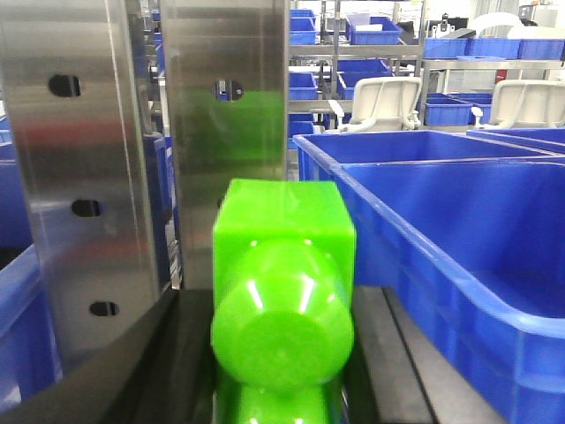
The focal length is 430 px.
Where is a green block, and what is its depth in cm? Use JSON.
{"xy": [282, 256], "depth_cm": 9.2}
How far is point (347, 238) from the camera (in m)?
0.10
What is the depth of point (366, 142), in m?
0.91
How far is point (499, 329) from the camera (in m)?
0.22
